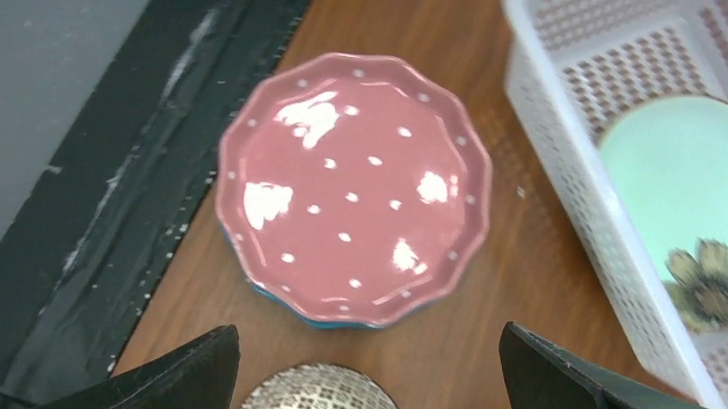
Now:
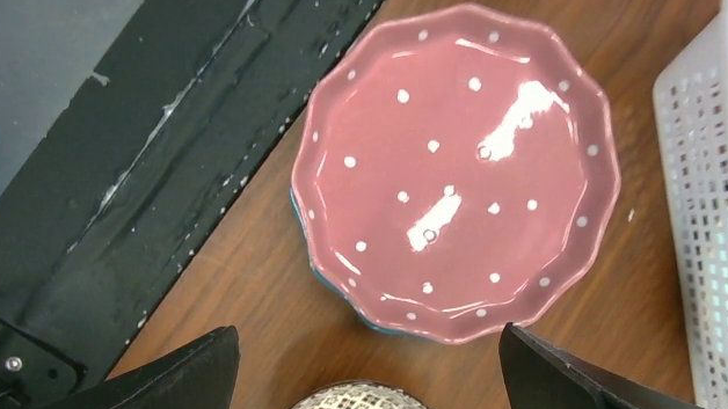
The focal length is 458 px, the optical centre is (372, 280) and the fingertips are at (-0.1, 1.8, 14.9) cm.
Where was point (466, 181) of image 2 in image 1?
[365, 187]
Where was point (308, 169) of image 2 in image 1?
[231, 202]
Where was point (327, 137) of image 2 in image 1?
[242, 174]
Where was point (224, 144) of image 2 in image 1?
[163, 201]
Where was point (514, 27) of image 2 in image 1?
[371, 63]
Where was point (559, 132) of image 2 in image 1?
[431, 133]
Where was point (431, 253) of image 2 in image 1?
[350, 252]
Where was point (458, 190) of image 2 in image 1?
[360, 195]
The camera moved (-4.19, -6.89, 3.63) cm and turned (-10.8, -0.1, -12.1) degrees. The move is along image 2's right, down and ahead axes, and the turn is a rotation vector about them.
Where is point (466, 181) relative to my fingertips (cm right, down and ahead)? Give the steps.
Match in image 1: (365, 187)
Lens distortion: small
With the camera's turn undone = (365, 187) rotated by (10.8, 0.1, 12.1) degrees = (396, 94)
Disparity in y = 94 − 181 = -87 px
Pixels from centre = 94 − 280 = -186 px
Depth = (focal length × move down − pixels from centre × move ahead) ÷ disparity = (458 × (-6.89) − (-186) × 3.63) ÷ (-87) = (-3155.62 − (-675.18)) ÷ (-87) = -2480.44 ÷ (-87) = 28.5 cm
Right of the camera = (x − centre x) × depth ÷ focal length = (466 − 372) × 28.5 ÷ 458 = 5.8 cm
Down from the camera = (y − centre y) × depth ÷ focal length = (181 − 280) × 28.5 ÷ 458 = -6.2 cm
Offset = (right, down, depth) − fingertips = (5.8, -6.2, 28.5) − (-0.1, 1.8, 14.9) = (5.9, -8.0, 13.6) cm
Between the fingers? no
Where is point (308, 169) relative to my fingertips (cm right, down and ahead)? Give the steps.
Match in image 1: (231, 202)
Lens distortion: small
With the camera's turn undone = (231, 202) rotated by (10.8, 0.1, 12.1) degrees = (254, 80)
Disparity in y = 80 − 169 = -89 px
Pixels from centre = 80 − 280 = -200 px
Depth = (focal length × move down − pixels from centre × move ahead) ÷ disparity = (458 × (-6.89) − (-200) × 3.63) ÷ (-89) = (-3155.62 − (-726)) ÷ (-89) = -2429.62 ÷ (-89) = 27.3 cm
Right of the camera = (x − centre x) × depth ÷ focal length = (308 − 372) × 27.3 ÷ 458 = -3.8 cm
Down from the camera = (y − centre y) × depth ÷ focal length = (169 − 280) × 27.3 ÷ 458 = -6.6 cm
Offset = (right, down, depth) − fingertips = (-3.8, -6.6, 27.3) − (-0.1, 1.8, 14.9) = (-3.7, -8.4, 12.4) cm
Between the fingers? no
